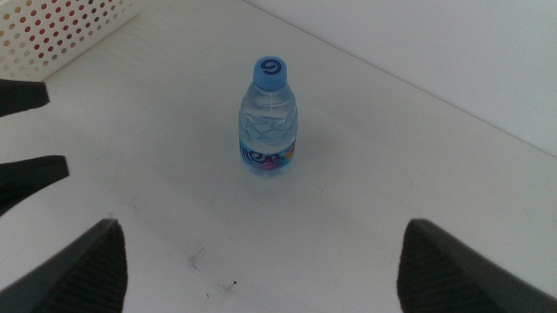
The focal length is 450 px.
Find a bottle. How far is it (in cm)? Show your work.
Location: (269, 105)
Edge pixels: (239, 116), (297, 116)
Apparent span = 297 - 239 = 58 px
Real span ≈ 6.1 cm
Depth = focal length * real span / apparent span = 450 * 6.1 / 58 = 47.3 cm
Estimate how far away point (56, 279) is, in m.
0.085
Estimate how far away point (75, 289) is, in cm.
8.8
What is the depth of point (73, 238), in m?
0.519
